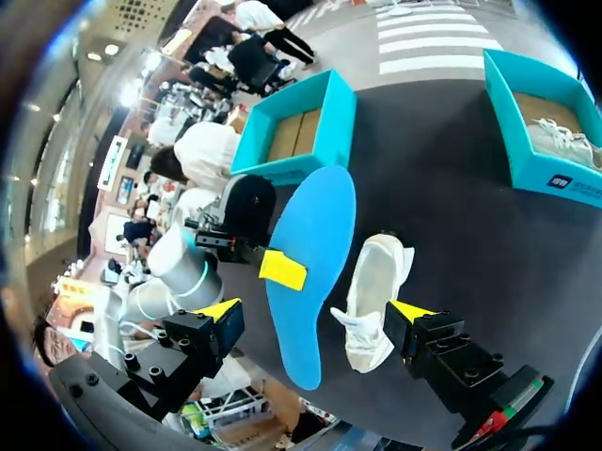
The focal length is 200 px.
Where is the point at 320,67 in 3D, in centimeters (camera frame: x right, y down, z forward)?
(7.5, -210.4, 189.5)

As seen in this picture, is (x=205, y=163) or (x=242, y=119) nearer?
(x=205, y=163)

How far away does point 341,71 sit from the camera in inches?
65.13

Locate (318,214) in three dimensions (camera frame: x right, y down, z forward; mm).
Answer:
(3, -15, 174)

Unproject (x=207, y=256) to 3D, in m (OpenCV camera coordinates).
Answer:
(-0.219, 0.051, 0.361)

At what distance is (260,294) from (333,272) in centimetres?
53.6

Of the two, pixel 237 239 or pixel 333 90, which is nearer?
pixel 237 239

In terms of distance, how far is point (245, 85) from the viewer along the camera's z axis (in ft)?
6.26

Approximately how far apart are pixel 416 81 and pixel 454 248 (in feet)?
1.56

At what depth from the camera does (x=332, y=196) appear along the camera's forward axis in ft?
0.56

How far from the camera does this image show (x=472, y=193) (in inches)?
11.84

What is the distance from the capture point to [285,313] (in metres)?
0.18

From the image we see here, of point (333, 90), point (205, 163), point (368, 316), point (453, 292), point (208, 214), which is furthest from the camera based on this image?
point (205, 163)

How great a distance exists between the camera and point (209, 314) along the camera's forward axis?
82 mm

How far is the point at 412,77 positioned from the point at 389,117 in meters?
1.41

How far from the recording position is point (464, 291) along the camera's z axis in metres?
0.28

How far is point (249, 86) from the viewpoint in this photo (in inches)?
74.09

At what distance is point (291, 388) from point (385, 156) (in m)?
0.72

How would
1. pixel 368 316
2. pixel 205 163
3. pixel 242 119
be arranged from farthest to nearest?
pixel 242 119 > pixel 205 163 > pixel 368 316

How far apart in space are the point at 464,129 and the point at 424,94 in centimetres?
15.6

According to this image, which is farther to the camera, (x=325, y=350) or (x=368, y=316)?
(x=325, y=350)

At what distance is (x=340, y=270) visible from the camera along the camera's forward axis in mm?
151

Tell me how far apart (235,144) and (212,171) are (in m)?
0.24
